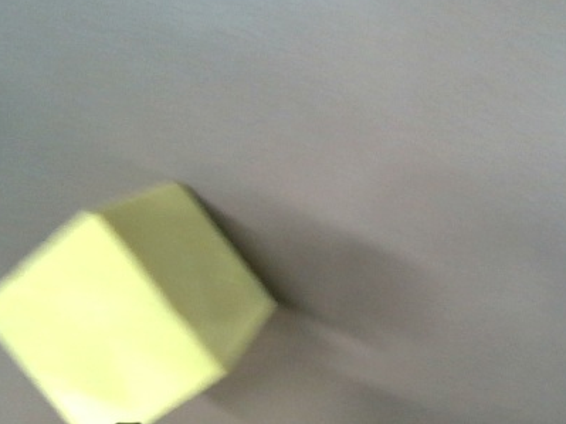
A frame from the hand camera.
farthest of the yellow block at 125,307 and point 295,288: point 295,288
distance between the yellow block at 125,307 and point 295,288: 71 mm
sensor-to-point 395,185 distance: 201 mm
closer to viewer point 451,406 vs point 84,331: point 84,331
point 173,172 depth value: 223 mm
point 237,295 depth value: 205 mm
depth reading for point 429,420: 218 mm
